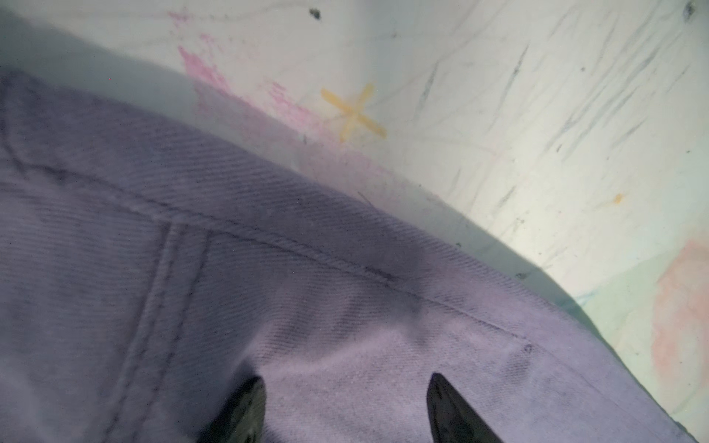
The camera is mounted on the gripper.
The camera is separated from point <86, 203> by 2.6 in.
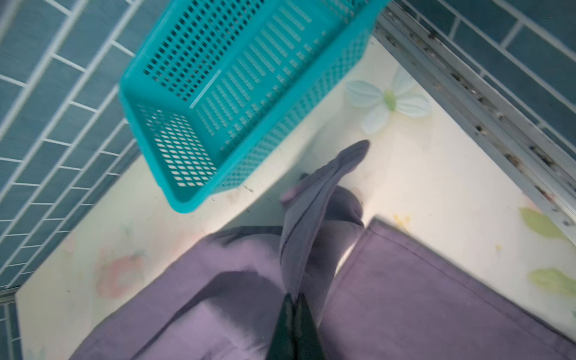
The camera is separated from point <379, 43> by 11.3 in.
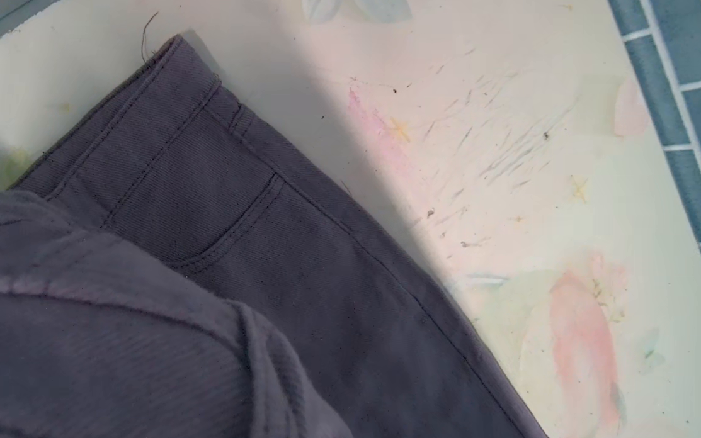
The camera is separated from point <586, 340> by 18.5 in.
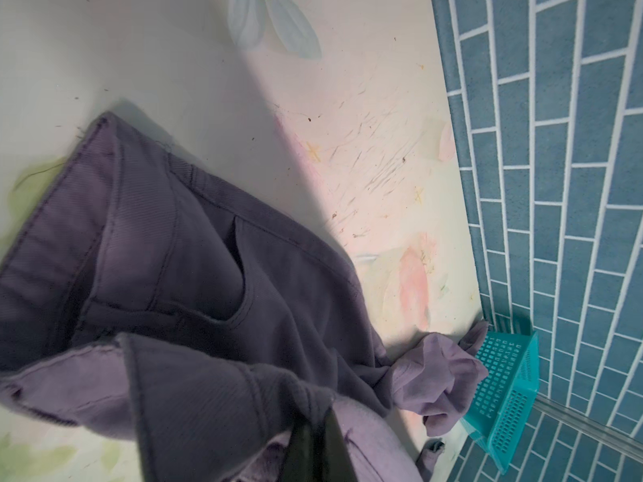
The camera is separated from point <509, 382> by 21.5 in.
